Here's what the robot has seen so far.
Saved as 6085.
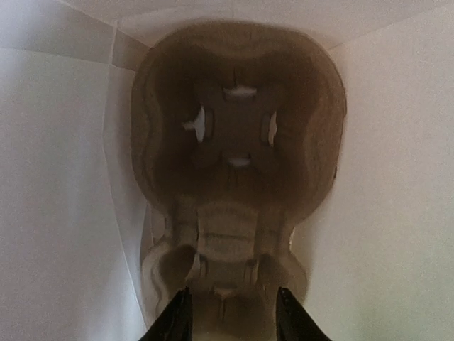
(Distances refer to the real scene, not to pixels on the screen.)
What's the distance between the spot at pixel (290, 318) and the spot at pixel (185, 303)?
about 4.1 cm

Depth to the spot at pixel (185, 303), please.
about 8.3 cm

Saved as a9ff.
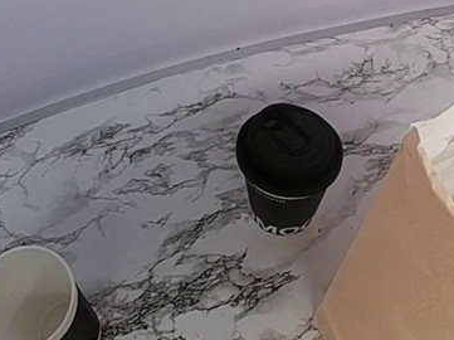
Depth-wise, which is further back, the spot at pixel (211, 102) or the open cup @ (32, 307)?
the spot at pixel (211, 102)

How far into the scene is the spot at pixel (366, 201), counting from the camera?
about 44.2 cm

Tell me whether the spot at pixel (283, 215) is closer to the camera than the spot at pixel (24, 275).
nope

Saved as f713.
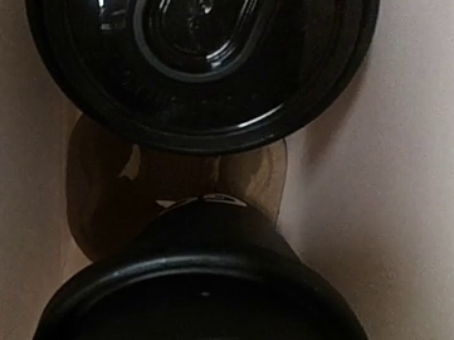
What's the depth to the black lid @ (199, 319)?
about 8.1 cm

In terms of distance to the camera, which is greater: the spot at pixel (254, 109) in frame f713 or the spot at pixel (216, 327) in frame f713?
the spot at pixel (254, 109) in frame f713

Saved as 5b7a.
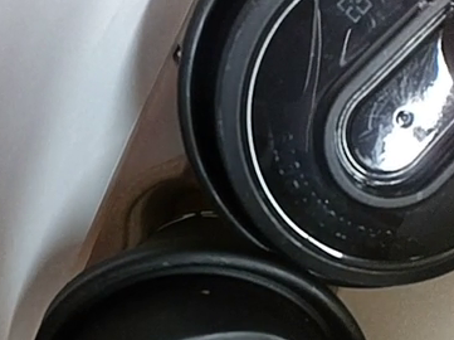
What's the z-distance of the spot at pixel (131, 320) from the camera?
about 9.2 cm

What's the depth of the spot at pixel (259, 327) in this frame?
about 8.8 cm

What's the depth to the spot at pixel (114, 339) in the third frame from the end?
about 36.9 cm

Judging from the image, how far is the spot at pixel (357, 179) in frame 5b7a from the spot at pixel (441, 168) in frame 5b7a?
about 2.6 cm

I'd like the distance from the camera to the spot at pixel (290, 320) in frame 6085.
about 6.8 cm

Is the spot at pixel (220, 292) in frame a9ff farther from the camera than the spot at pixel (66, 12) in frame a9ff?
nope

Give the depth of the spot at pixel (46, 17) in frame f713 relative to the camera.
about 12.2 cm

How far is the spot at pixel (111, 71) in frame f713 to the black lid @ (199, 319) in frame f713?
about 8.7 cm

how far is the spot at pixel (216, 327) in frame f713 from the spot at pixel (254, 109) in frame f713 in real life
about 8.2 cm

